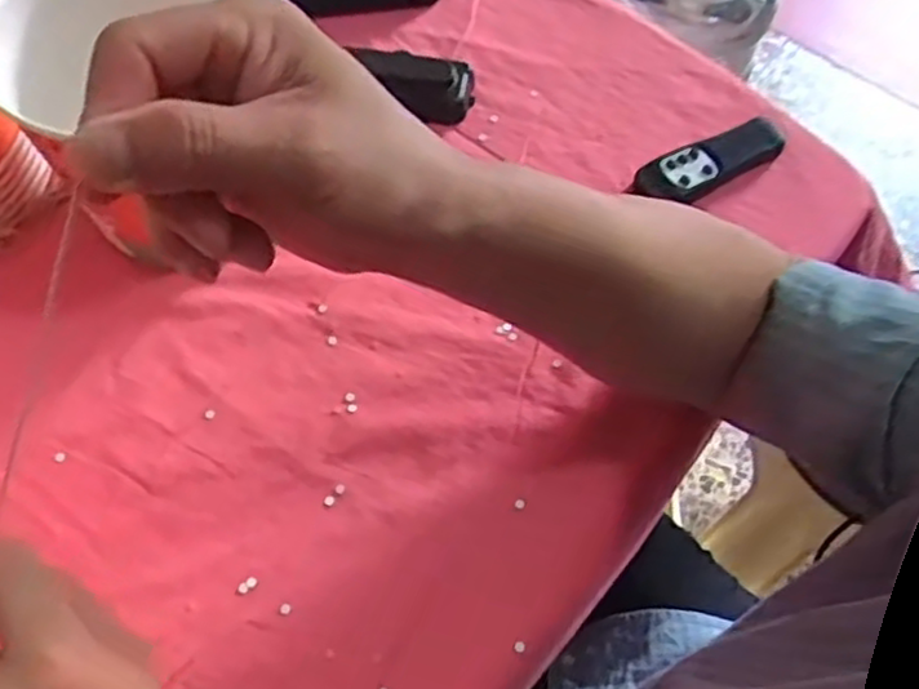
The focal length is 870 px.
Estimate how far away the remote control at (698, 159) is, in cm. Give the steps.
Opposite edges: (629, 193), (771, 122)
Physical span across the line of sight ≈ 11.2 cm
Apparent span = √((771 - 629)² + (193 - 122)²) = 159 px
Depth = focal length · physical span / apparent span = 870 · 11.2 / 159 = 61.3 cm
